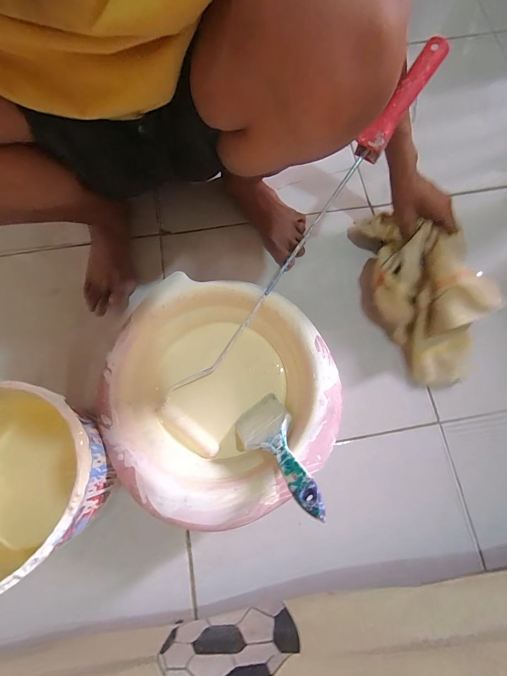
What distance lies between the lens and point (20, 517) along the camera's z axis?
1.365ft

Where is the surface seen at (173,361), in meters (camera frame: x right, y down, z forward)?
(-0.122, 0.035, 0.467)

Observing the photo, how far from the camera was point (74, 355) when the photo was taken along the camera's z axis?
2.205 feet

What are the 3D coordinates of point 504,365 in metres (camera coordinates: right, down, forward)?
(0.806, 0.085, 0.964)

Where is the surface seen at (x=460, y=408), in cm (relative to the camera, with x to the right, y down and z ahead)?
(73.6, 24.6, 107.3)

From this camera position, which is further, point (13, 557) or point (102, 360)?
point (102, 360)

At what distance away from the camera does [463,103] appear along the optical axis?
91.7 centimetres

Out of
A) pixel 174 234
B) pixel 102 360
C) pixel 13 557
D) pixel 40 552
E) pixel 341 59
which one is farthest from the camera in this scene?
pixel 102 360

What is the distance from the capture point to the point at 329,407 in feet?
1.224

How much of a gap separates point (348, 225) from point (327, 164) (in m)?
0.131

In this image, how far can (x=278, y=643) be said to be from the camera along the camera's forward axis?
329mm

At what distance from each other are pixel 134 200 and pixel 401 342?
0.514m

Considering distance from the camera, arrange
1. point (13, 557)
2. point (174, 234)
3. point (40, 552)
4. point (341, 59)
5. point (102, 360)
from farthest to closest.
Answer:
point (102, 360), point (174, 234), point (13, 557), point (40, 552), point (341, 59)

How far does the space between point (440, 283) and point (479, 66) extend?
924mm

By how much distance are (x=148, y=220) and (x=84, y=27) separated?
0.393m

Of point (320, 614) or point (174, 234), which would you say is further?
point (174, 234)

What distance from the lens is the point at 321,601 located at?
36.4 cm

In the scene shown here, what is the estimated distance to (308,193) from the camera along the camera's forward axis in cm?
56.9

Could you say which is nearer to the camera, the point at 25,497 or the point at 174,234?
the point at 25,497

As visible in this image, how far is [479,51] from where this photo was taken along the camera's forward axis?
0.845 meters

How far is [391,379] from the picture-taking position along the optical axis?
0.492 m

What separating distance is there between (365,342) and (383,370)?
56 mm

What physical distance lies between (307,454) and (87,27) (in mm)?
399
